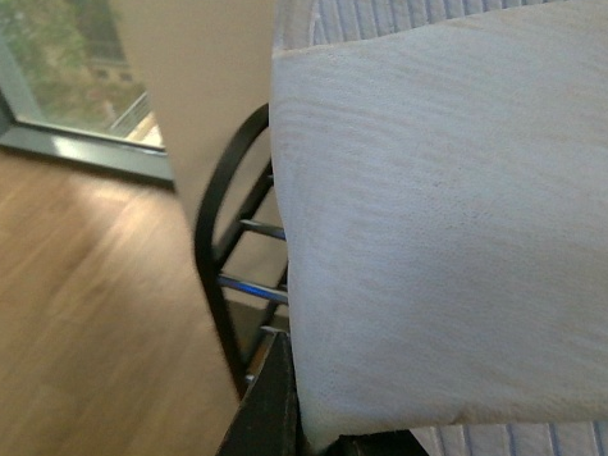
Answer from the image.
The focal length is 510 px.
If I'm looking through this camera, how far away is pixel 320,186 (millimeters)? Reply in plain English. In this image, the depth of pixel 320,186 is roughly 83mm.
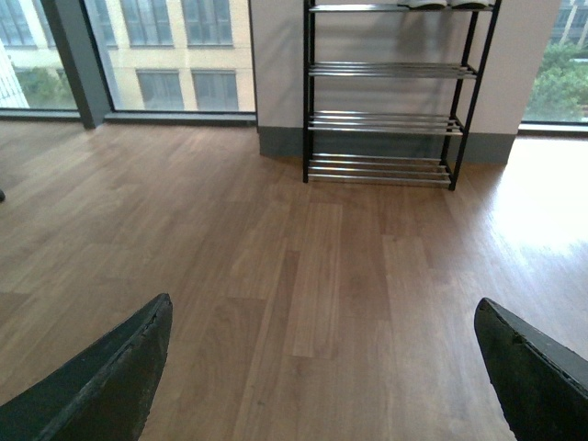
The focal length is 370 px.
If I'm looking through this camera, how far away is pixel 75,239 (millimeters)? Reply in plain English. In this image, the depth of pixel 75,239 is roughly 986mm.
